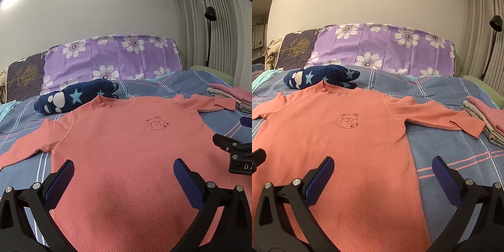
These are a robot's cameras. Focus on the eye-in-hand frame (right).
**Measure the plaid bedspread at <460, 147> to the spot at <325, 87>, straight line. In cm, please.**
About 44.0cm.

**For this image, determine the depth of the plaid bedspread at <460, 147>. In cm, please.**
About 21.8cm.

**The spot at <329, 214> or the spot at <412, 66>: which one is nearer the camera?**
The spot at <329, 214>.

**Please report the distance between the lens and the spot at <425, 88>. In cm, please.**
About 65.9cm.

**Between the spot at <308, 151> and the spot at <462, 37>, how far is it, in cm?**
About 186.0cm.

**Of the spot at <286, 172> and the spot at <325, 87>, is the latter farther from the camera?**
Yes.

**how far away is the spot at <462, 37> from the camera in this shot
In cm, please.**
About 91.4cm.

